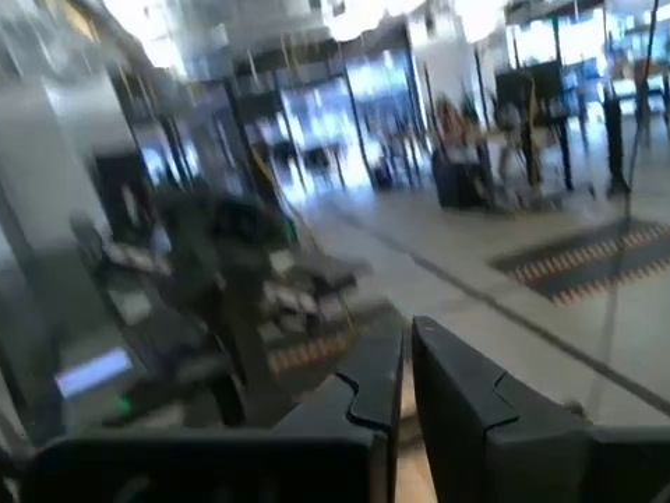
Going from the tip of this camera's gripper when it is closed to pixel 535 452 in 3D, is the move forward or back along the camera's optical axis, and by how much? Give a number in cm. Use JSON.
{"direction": "back", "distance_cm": 6.0}

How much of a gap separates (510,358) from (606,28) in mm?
3906

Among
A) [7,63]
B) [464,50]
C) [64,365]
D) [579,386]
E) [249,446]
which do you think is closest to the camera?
[249,446]

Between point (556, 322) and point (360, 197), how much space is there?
355.4cm

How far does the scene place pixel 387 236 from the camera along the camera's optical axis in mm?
4997

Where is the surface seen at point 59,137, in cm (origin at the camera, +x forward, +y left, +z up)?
(424.4, 246.1, 102.0)

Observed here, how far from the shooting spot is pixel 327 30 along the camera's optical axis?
16.892ft

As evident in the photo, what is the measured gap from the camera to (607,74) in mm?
4514

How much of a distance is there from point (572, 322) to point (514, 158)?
112.67 inches

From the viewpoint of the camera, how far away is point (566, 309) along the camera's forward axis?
2.771 meters

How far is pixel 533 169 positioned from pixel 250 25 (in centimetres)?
346.2

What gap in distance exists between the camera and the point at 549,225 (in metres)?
4.256

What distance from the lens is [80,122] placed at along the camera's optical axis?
14.214 ft

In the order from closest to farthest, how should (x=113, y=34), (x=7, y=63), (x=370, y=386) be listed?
1. (x=370, y=386)
2. (x=7, y=63)
3. (x=113, y=34)

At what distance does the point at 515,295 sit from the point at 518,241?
1.097 metres

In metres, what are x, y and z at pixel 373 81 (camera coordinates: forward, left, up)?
(5.361, -0.462, 1.996)

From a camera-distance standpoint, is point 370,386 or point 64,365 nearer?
point 370,386

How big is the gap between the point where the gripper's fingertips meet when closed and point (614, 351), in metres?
2.639

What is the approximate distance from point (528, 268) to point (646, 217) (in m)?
1.385

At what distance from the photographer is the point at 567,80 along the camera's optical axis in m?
4.678

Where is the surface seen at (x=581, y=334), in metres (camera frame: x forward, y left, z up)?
(2.471, -1.396, -0.470)

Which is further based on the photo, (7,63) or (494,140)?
(494,140)

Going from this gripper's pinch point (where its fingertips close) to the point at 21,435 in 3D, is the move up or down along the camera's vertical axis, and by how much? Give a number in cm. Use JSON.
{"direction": "down", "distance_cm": 40.1}

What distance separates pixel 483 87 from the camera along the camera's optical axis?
16.598 ft

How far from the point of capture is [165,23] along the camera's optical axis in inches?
187.83

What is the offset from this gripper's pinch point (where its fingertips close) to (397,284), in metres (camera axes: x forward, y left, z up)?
(3.670, -0.506, -0.255)

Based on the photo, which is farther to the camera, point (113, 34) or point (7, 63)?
point (113, 34)
